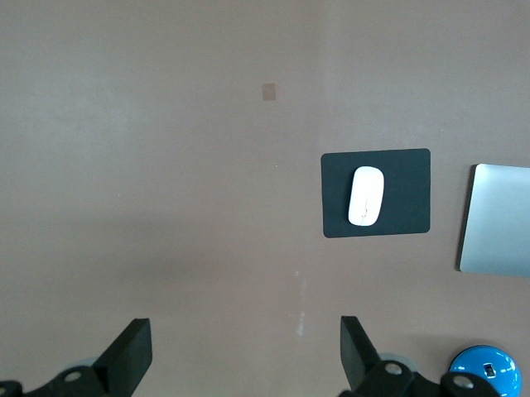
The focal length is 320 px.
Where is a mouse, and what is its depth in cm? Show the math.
Location: (368, 179)
Endpoints: (362, 226), (370, 166)
Apparent size = √((370 - 362)² + (226 - 166)²) = 61 px
Physical size ≈ 11.3 cm
Distance = focal length · physical size / apparent size = 320 · 11.3 / 61 = 59.3 cm
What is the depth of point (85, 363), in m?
0.663
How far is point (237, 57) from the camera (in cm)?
58.6
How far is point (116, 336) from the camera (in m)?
0.655
